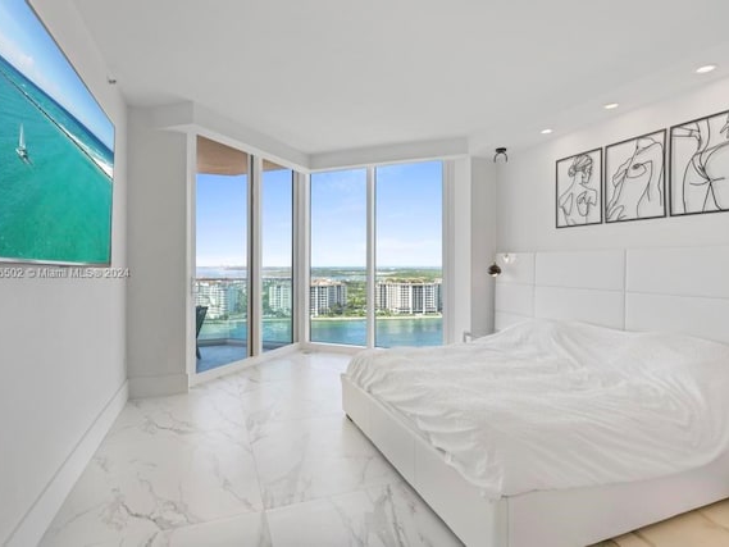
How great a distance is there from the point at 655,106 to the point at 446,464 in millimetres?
2860

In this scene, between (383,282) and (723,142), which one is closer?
(723,142)

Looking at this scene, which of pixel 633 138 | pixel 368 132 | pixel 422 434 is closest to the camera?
pixel 422 434

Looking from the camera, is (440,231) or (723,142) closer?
(723,142)

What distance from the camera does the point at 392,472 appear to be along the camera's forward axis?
240 cm

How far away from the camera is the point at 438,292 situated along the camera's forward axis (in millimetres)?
5126

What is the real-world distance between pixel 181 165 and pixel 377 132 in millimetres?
1891

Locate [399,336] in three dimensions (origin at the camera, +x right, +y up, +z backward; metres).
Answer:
(0.46, -0.83, -5.48)

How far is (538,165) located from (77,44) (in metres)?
3.67

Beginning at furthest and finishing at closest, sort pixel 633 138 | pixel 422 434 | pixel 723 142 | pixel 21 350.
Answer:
pixel 633 138, pixel 723 142, pixel 422 434, pixel 21 350

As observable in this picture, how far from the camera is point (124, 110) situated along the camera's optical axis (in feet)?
11.5

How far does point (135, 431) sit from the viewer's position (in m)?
2.95

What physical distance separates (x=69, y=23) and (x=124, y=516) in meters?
2.50

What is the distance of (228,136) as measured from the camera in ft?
12.7

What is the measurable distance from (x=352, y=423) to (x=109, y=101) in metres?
2.92

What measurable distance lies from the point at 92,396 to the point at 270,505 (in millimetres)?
1423

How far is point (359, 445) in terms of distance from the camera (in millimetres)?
2747

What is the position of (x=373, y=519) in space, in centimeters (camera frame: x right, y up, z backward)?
(4, -114, -194)

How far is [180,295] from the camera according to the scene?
12.3 feet

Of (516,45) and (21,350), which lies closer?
(21,350)

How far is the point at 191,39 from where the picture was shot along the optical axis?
2.53 meters

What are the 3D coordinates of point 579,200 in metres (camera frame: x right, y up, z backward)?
(1.83, 0.62, -3.50)

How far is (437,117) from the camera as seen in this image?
12.4 ft
